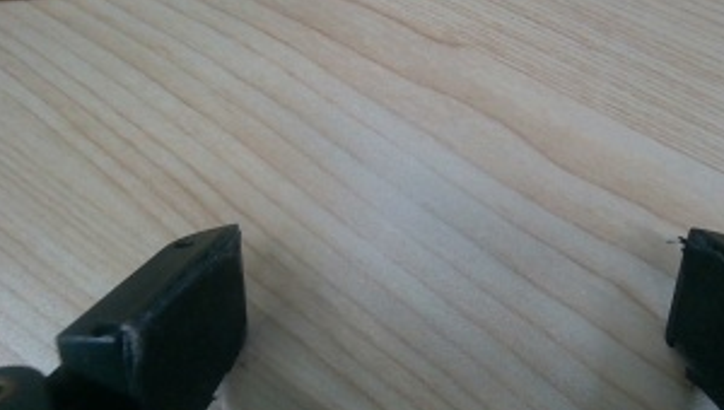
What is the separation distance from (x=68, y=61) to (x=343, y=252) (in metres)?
0.101

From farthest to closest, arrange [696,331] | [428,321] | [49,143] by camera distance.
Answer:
[49,143], [428,321], [696,331]

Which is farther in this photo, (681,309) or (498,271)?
(498,271)

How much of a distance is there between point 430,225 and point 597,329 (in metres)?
0.045

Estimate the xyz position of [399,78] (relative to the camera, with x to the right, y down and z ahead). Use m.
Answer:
(0.011, -0.036, 0.151)

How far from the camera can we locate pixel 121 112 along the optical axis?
14.9 centimetres

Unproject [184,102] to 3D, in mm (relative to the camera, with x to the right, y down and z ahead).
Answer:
(-48, -28, 149)

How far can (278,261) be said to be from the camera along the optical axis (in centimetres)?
12.6

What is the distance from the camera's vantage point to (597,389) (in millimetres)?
106

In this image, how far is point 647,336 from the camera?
0.362 feet

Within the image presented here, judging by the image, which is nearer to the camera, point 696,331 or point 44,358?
point 696,331

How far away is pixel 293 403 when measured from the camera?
0.110m

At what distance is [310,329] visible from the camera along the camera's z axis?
11.8cm

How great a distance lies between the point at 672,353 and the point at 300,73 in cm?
11.8

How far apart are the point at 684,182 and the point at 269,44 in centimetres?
12.1

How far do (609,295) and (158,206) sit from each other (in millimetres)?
110

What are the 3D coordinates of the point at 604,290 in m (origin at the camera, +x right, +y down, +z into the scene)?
(0.056, 0.020, 0.116)

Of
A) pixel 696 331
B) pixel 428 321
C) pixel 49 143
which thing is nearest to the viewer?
pixel 696 331

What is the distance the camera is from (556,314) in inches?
4.51

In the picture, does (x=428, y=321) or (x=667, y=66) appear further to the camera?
(x=667, y=66)

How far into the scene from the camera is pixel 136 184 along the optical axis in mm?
136

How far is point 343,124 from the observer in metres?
0.142

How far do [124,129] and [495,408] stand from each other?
0.117m
